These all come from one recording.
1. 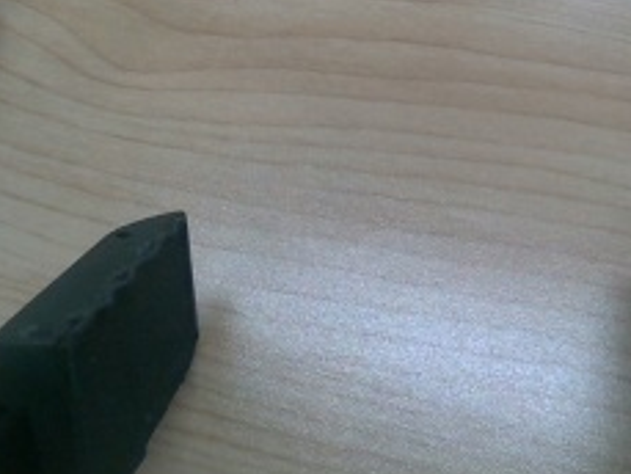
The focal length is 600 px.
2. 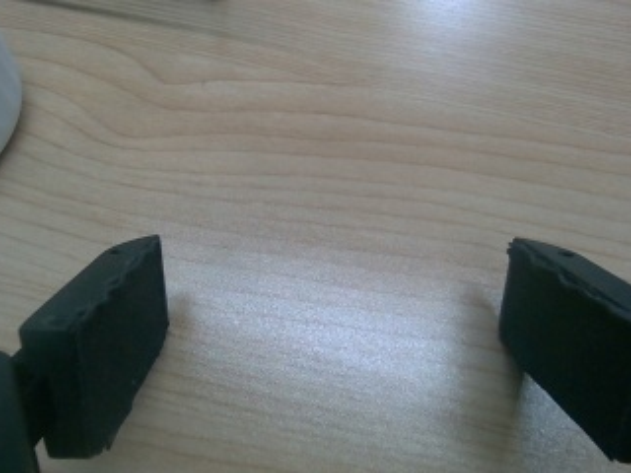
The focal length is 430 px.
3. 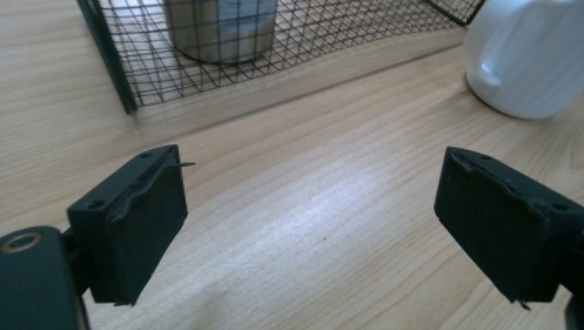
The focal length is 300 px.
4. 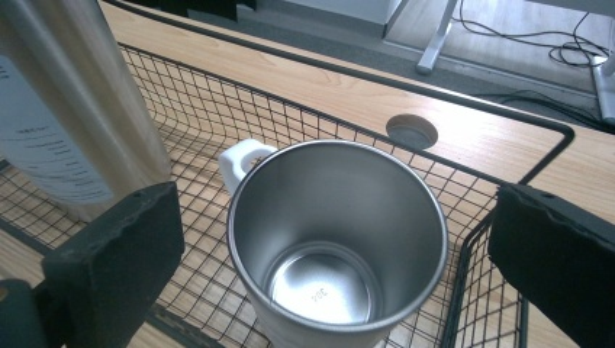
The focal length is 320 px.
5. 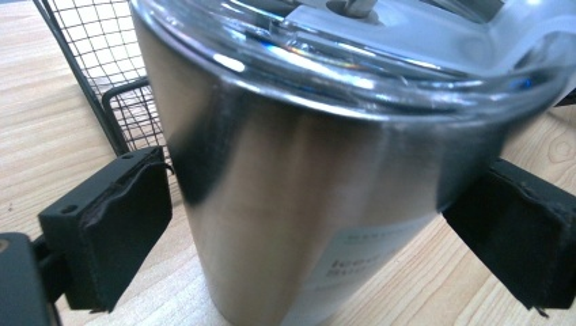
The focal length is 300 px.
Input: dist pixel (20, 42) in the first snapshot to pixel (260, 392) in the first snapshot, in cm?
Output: 10.0 cm
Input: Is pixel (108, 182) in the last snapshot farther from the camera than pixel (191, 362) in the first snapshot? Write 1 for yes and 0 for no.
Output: 0
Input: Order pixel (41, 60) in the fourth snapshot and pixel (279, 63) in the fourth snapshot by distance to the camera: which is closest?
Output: pixel (41, 60) in the fourth snapshot
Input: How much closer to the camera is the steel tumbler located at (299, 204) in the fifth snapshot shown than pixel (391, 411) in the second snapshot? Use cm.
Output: 4.2 cm
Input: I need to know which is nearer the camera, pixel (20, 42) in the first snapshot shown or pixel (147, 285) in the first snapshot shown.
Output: pixel (147, 285) in the first snapshot shown
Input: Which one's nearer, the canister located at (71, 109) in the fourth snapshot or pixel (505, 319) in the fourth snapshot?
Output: the canister located at (71, 109) in the fourth snapshot
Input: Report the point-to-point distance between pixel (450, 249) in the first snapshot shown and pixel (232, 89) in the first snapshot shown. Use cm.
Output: 5.9 cm
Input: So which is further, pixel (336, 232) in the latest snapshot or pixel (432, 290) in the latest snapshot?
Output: pixel (432, 290) in the latest snapshot
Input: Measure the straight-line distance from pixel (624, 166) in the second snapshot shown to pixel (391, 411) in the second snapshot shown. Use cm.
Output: 10.2 cm
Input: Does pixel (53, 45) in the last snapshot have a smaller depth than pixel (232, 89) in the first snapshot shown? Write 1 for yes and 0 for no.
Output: 0
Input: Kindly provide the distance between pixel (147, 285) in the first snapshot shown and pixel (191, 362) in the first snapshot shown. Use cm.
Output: 3.1 cm
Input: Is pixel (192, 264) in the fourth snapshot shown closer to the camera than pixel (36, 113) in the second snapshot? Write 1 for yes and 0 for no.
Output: 0
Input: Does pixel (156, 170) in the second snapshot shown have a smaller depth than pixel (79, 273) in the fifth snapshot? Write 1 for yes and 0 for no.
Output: 0
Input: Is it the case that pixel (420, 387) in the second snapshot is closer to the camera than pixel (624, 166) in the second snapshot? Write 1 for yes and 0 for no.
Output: 1
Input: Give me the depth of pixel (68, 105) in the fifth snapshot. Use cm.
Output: 24.8 cm
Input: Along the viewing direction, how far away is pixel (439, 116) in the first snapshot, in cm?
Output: 12.2 cm
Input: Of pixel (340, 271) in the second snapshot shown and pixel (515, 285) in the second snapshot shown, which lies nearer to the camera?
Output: pixel (515, 285) in the second snapshot shown
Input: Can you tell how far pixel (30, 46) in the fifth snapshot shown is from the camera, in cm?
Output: 29.1 cm
